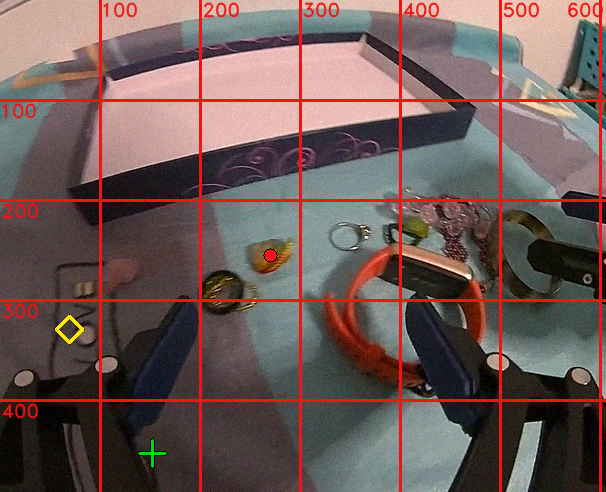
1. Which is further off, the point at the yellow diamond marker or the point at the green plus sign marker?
The point at the yellow diamond marker.
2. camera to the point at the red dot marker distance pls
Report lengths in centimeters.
15.4 centimetres.
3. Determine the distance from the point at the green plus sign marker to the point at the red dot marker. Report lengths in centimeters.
10.7 centimetres.
